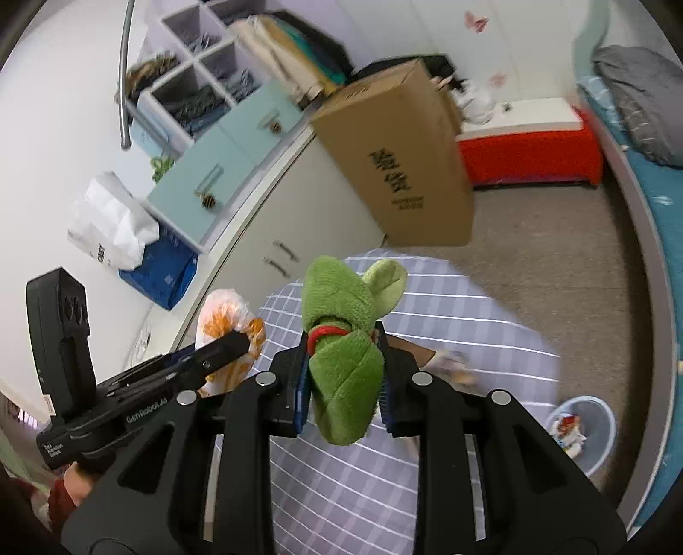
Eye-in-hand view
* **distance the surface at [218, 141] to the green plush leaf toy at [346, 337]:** 0.945 m
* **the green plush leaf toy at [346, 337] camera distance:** 0.090 m
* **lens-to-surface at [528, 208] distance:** 1.092 m
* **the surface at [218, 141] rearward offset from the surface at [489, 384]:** 0.534 m
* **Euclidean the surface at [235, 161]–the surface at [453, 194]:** 0.871 m
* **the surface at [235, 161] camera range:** 0.852 m
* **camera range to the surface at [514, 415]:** 0.056 m
